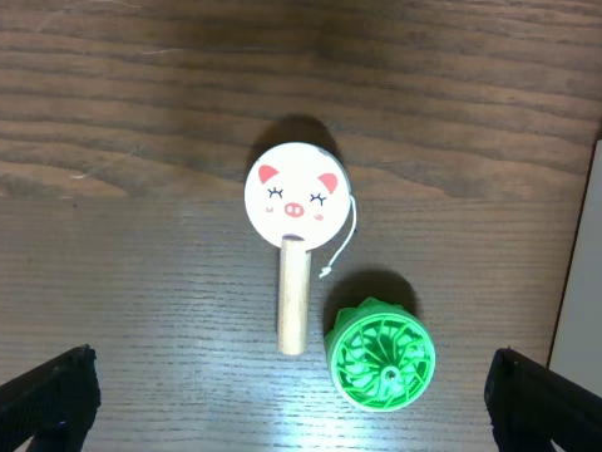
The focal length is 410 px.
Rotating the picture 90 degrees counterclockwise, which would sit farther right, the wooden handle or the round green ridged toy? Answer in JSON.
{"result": "the round green ridged toy"}
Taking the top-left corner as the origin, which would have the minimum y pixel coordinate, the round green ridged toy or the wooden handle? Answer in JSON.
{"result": "the wooden handle"}
